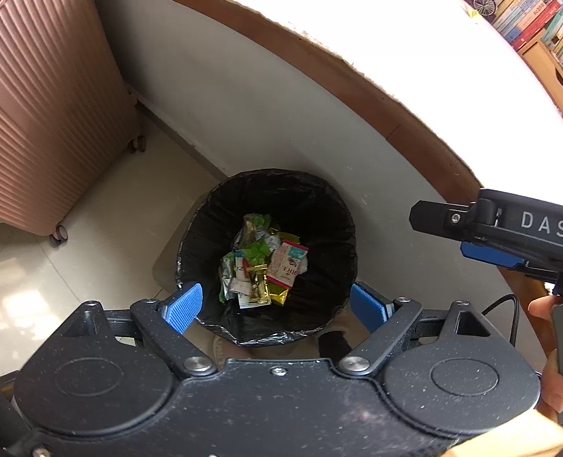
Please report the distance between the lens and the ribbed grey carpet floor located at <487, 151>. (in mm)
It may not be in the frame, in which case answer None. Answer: None
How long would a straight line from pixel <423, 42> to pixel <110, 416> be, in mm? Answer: 362
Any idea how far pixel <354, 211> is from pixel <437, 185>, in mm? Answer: 216
